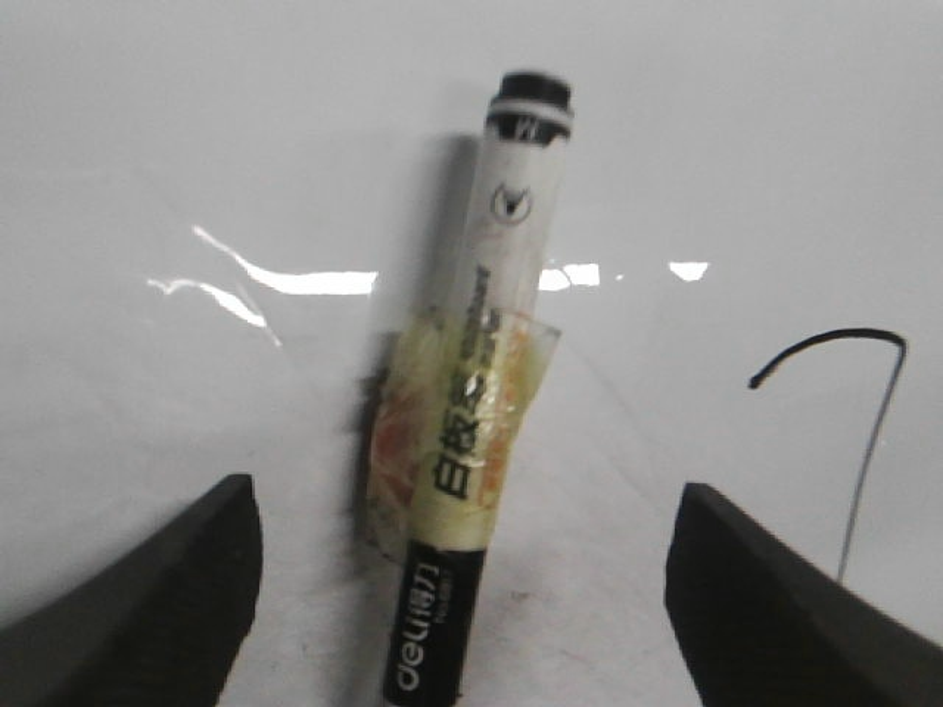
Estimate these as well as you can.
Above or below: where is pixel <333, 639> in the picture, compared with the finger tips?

Below

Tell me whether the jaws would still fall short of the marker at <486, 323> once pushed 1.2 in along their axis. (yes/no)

No

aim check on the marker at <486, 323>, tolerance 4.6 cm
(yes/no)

Yes

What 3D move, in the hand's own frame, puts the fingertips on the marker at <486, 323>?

Right 0.1 in; up 1.2 in; forward 0.6 in

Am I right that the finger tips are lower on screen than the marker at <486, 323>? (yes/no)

Yes

